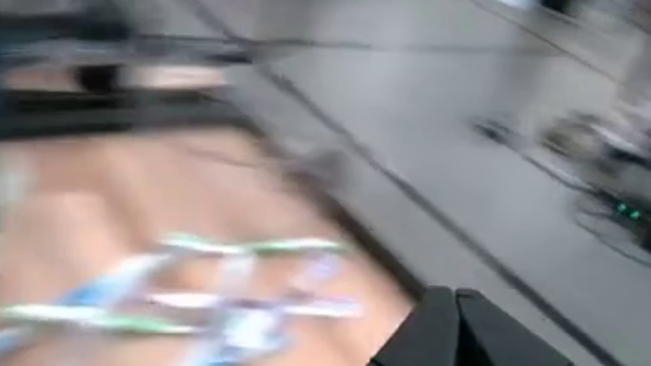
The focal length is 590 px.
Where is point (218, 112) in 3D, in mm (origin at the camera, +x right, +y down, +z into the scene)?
(-140, -94, 833)

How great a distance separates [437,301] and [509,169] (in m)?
3.171

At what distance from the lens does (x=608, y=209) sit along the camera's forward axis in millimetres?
3002

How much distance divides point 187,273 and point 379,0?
494.5 centimetres

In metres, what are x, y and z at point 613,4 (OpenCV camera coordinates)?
(2.383, -1.481, 4.728)

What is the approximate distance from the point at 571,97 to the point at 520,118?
30.54 inches

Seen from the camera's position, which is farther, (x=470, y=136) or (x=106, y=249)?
(x=470, y=136)

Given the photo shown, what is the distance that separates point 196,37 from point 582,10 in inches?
131.16

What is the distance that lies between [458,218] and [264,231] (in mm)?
2040

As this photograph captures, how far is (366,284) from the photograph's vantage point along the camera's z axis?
0.612m

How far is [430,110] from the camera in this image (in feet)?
11.582

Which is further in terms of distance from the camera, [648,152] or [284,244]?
[648,152]

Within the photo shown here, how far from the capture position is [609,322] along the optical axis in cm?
217.7

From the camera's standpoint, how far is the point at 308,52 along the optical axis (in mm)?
3832

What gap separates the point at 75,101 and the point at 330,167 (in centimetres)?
32.0

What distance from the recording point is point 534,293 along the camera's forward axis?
2.240m

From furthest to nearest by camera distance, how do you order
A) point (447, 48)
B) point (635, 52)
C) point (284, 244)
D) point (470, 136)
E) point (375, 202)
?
point (447, 48) → point (635, 52) → point (470, 136) → point (375, 202) → point (284, 244)

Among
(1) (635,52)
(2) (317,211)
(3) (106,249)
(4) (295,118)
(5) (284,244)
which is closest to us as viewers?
(3) (106,249)

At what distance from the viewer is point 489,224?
2591 mm

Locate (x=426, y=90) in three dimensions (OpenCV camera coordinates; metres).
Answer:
(0.652, -0.584, 3.763)

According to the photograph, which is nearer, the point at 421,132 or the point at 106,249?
the point at 106,249

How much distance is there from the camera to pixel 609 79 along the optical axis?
444.0 cm

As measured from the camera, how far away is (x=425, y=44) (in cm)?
452.4
